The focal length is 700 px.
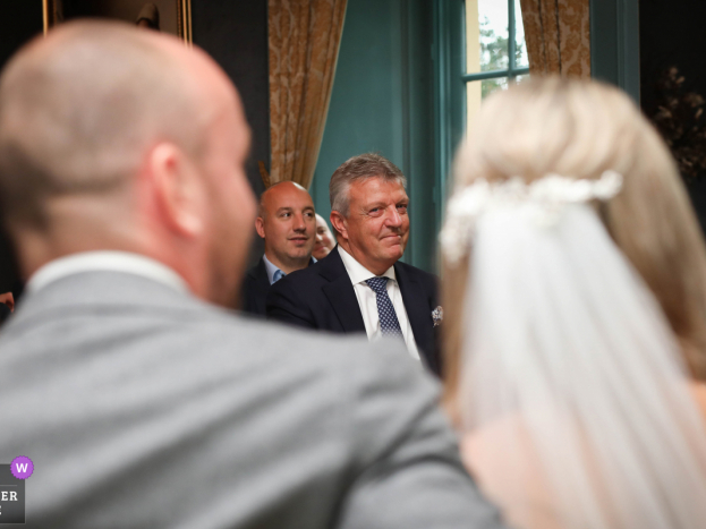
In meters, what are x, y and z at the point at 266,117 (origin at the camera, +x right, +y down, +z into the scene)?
(-0.75, -1.29, 6.14)

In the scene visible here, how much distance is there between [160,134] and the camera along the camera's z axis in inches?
29.6

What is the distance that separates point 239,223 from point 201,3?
5.98 metres

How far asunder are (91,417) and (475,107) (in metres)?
5.76

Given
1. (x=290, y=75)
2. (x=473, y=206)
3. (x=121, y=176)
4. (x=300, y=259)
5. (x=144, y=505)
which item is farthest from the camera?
(x=290, y=75)

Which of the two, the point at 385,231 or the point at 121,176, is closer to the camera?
the point at 121,176

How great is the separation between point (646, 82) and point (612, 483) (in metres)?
4.62

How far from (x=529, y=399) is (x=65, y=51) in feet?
2.24

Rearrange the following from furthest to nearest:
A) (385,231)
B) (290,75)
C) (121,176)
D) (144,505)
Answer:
(290,75)
(385,231)
(121,176)
(144,505)

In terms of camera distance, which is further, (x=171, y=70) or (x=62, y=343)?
(x=171, y=70)

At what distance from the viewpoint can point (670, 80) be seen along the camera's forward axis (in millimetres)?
4793

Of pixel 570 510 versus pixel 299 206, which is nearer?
pixel 570 510

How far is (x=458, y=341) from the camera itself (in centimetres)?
102

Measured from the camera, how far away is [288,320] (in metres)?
3.35

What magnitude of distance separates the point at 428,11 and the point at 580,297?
558 cm

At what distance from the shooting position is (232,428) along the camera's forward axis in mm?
623

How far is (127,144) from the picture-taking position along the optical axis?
2.43 ft

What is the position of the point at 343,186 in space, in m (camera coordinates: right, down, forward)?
(-0.05, -0.42, 3.74)

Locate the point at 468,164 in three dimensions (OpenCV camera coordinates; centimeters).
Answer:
(17, -14, 102)

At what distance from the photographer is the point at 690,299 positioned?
3.31 ft

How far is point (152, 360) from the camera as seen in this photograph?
640mm

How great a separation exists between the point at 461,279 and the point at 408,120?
5038mm

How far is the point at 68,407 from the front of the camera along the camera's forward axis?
0.62 m
